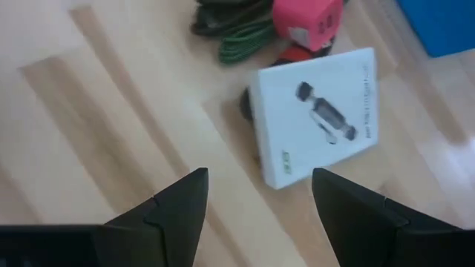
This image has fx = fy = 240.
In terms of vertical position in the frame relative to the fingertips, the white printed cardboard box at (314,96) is further up.
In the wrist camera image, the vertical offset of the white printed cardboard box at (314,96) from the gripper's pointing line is 2.1 cm up.
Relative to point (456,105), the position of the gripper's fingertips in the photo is lower.
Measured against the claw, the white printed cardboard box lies right.
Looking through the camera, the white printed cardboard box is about 17.5 cm away.
